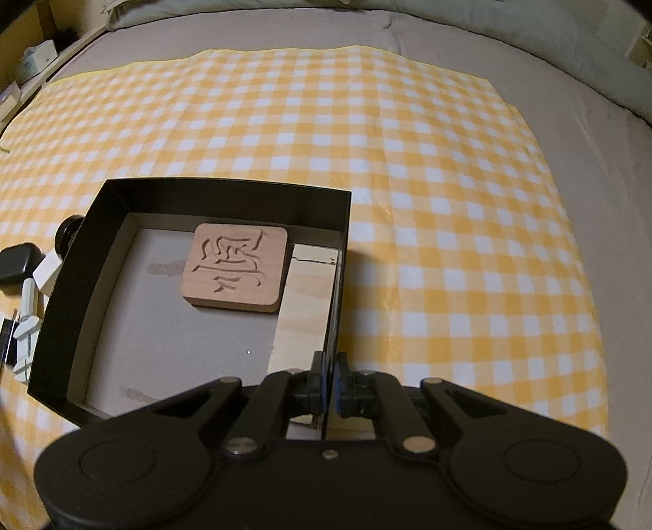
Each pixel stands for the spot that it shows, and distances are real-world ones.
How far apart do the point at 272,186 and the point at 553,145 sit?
1.512ft

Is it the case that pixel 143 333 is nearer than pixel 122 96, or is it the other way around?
pixel 143 333

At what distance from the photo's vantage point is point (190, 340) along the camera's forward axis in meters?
0.206

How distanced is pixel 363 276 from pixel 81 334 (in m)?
0.234

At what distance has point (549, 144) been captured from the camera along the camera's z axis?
0.359m

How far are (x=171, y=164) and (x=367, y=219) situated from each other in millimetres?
223

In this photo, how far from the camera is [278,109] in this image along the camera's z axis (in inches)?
12.74

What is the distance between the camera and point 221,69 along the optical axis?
364 mm

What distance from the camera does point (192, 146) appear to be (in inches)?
11.58

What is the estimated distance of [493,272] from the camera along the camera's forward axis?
249mm

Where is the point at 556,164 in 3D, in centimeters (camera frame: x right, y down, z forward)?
(33.4, -17.7, 33.8)

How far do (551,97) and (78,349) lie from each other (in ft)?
2.831

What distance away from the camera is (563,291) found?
247mm

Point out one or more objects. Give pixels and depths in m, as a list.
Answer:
- carved wooden tile (235, 267): 0.211 m
- pale wooden board (310, 302): 0.207 m
- yellow checked cloth (448, 204): 0.276 m
- black open box (228, 186): 0.192 m

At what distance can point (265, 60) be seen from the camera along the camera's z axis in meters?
0.379

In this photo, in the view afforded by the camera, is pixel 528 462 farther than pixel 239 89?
No

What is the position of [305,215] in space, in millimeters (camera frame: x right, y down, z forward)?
(-20, -48, 214)

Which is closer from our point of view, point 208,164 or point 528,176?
point 208,164
